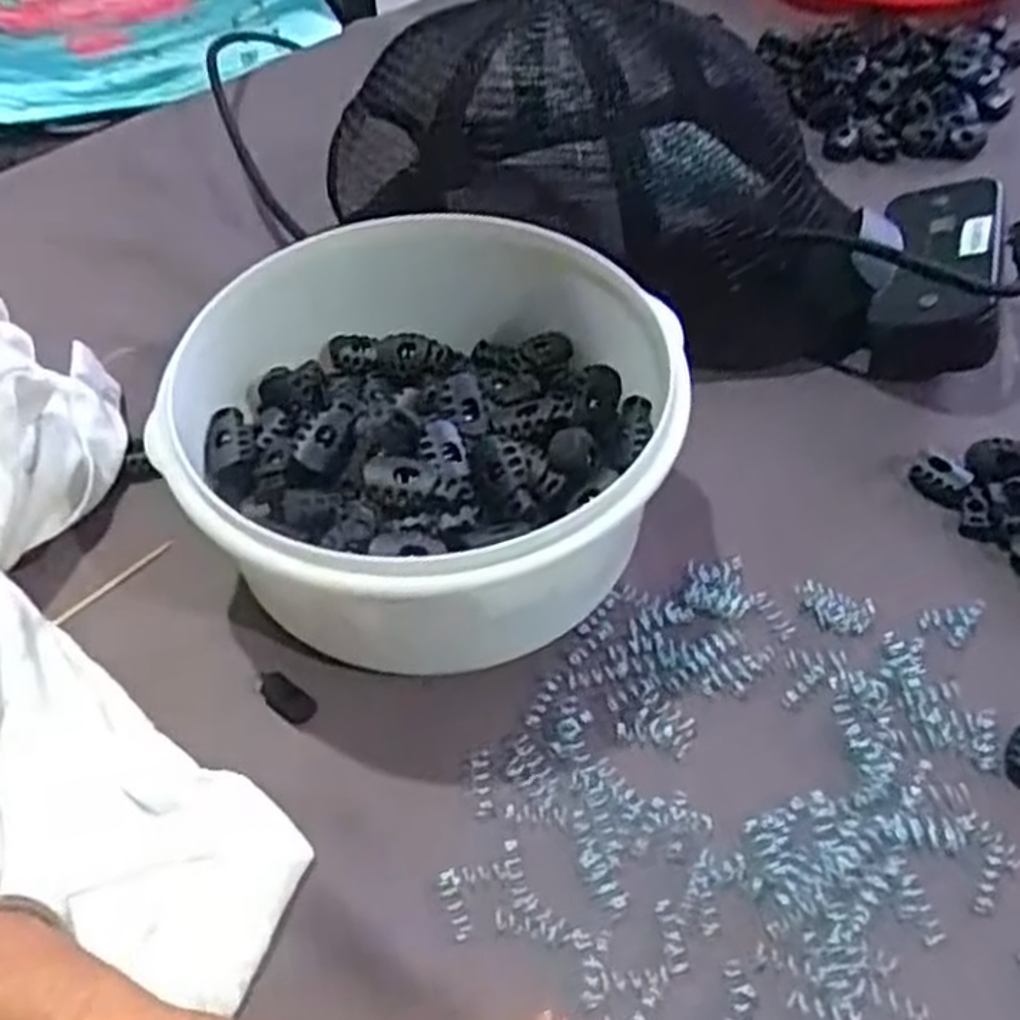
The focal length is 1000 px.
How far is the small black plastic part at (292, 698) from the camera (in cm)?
32.3
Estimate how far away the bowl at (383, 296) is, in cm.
34.0
